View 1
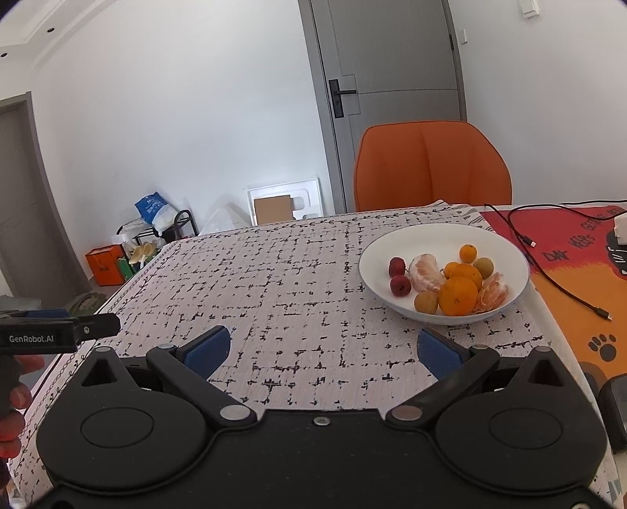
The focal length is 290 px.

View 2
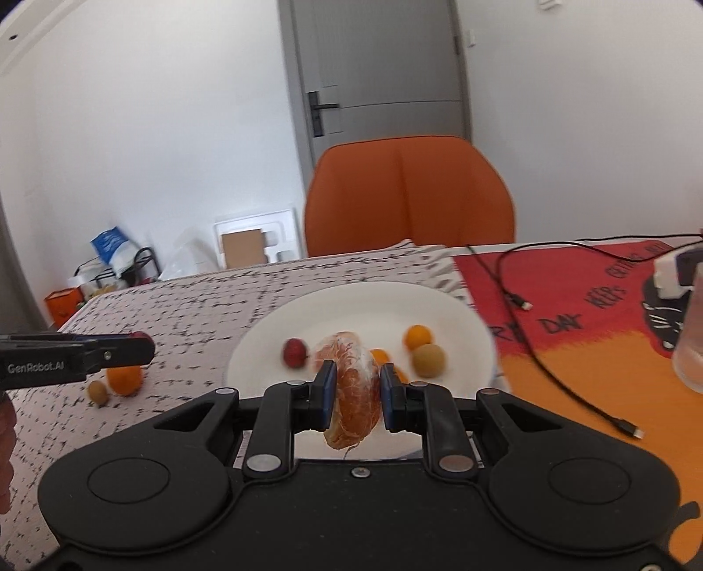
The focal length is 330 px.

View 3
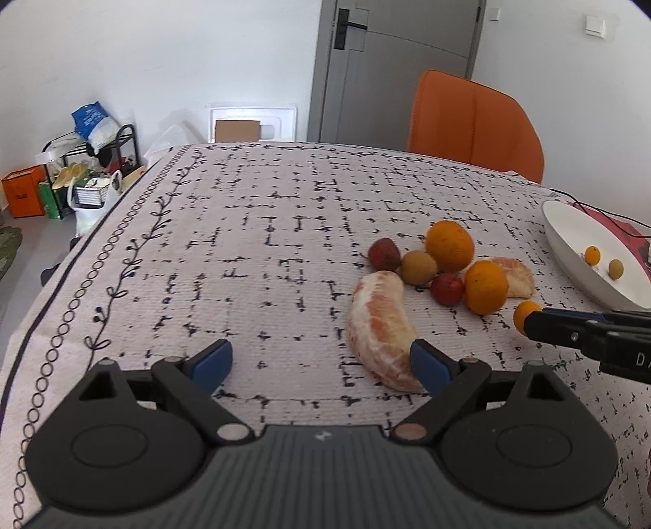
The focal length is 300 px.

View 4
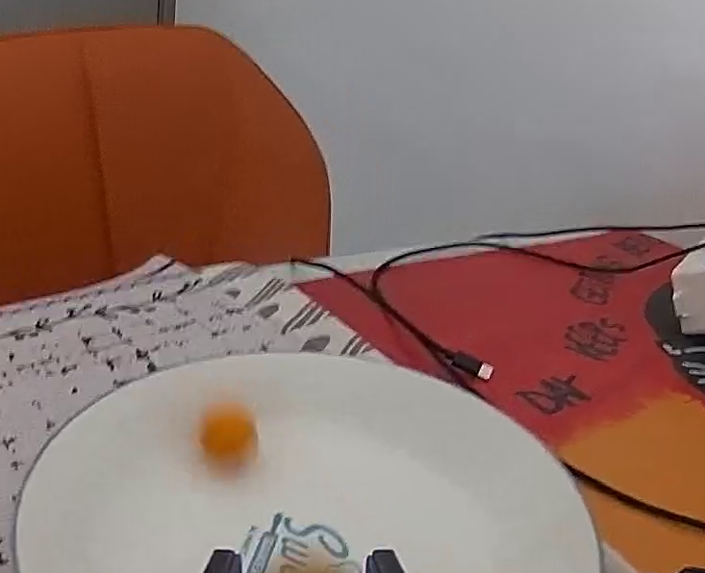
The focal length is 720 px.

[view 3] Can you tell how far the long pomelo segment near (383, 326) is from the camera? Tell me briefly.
About 6.4 in.
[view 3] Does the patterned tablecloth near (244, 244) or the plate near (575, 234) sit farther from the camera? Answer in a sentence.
It's the plate.
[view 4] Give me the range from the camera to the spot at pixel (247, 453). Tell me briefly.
Somewhere near 11.5 in.
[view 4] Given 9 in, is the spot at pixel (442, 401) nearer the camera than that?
no
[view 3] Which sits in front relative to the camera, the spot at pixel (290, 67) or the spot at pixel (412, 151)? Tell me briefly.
Closer: the spot at pixel (412, 151)
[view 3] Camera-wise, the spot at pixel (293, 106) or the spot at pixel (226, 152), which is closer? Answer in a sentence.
The spot at pixel (226, 152) is closer to the camera.
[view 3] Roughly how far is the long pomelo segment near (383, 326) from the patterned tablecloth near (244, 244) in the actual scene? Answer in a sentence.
They're about 4.9 in apart.
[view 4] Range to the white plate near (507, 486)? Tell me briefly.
Somewhere near 10.9 in.
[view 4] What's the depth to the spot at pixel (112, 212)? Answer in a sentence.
I'd say 28.5 in.
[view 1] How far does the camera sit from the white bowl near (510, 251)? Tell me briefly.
About 12.3 in.
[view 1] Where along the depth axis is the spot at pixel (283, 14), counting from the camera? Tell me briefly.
Roughly 49.8 in from the viewpoint.
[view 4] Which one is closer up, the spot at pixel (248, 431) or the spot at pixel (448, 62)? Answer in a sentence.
I'd say the spot at pixel (248, 431).
